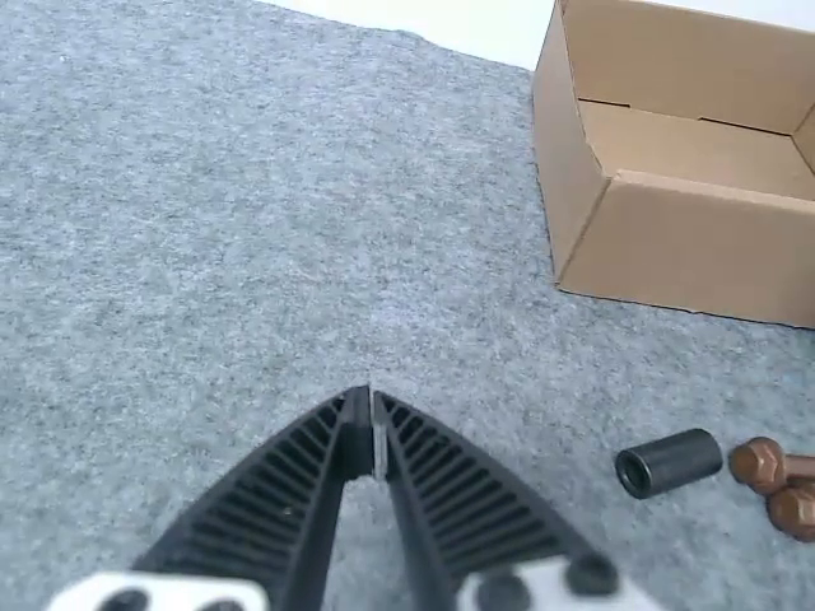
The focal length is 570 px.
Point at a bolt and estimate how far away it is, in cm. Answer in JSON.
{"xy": [759, 463], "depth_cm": 21.0}
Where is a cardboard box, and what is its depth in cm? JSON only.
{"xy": [675, 113], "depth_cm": 39.1}
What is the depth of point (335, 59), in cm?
37.9
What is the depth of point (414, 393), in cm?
22.5
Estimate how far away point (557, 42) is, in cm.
31.5
